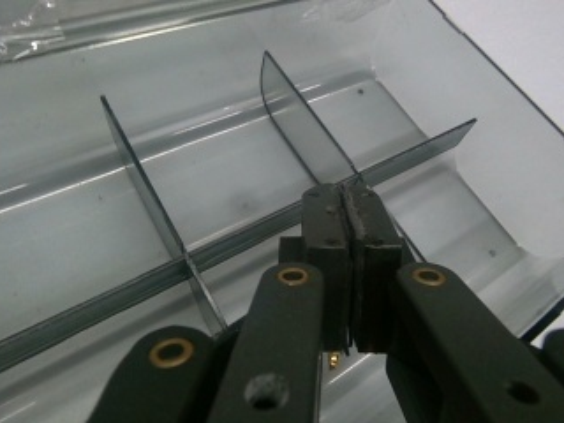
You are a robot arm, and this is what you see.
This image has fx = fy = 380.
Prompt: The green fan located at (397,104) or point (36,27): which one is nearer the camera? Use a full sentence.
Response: No green fan in view, so I can't say.

